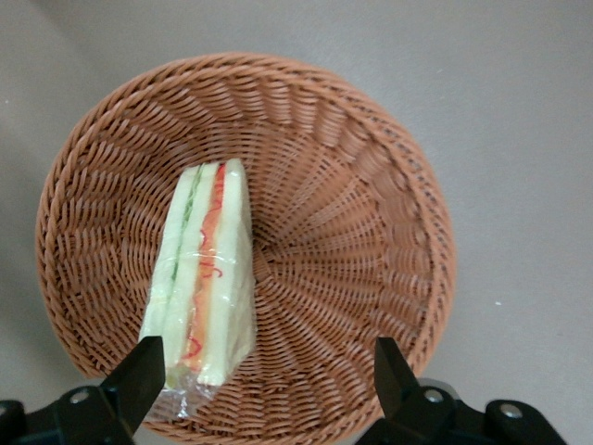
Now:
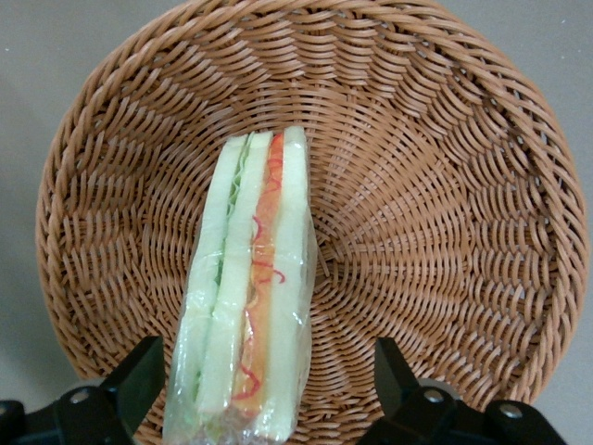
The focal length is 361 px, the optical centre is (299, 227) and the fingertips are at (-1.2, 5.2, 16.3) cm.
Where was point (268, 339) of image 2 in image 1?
[208, 316]
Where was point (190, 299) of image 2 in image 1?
[153, 291]
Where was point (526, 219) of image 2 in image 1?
[412, 223]
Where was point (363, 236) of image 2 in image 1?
[295, 241]
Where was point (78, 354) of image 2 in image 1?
[71, 343]
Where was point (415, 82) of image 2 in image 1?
[324, 123]
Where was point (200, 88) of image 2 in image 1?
[162, 130]
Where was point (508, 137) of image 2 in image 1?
[392, 164]
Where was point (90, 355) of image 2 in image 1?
[81, 344]
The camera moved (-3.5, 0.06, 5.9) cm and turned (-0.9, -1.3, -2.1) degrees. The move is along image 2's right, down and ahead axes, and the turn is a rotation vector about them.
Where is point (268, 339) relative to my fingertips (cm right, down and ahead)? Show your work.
Same point in image 1: (208, 316)
Lens distortion: small
Corrected for the turn = (208, 316) rotated by (0.9, 1.3, 2.1) degrees = (214, 306)
Shift in x = 214 - 268 = -54 px
Pixels from centre = 214 - 299 = -85 px
Depth = (focal length · move right - pixels from centre · move ahead) / shift = (361 · (-3.5) - (-85) · 5.9) / (-54) = (-1263.5 - (-501.5)) / (-54) = -762 / (-54) = 14.1 cm
Right of the camera = (x - centre x) · depth / focal length = (268 - 299) · 14.1 / 361 = -1.2 cm
Down from the camera = (y - centre y) · depth / focal length = (339 - 227) · 14.1 / 361 = 4.4 cm
Offset = (right, down, depth) - fingertips = (-1.2, 4.4, 14.1) - (-1.2, 5.2, 16.3) = (0.0, -0.8, -2.2) cm
Between the fingers? maybe
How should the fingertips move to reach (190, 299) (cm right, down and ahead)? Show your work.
Same point in image 1: (153, 291)
Lens distortion: small
Corrected for the turn = (153, 291) rotated by (0.9, 1.3, 2.1) degrees = (161, 279)
Shift in x = 161 - 190 = -29 px
Pixels from centre = 161 - 299 = -138 px
Depth = (focal length · move right - pixels from centre · move ahead) / shift = (361 · (-3.5) - (-138) · 5.9) / (-29) = (-1263.5 - (-814.2)) / (-29) = -449.3 / (-29) = 15.5 cm
Right of the camera = (x - centre x) · depth / focal length = (190 - 299) · 15.5 / 361 = -4.7 cm
Down from the camera = (y - centre y) · depth / focal length = (299 - 227) · 15.5 / 361 = 3.1 cm
Offset = (right, down, depth) - fingertips = (-4.7, 3.1, 15.5) - (-1.2, 5.2, 16.3) = (-3.5, -2.1, -0.8) cm
Between the fingers? no
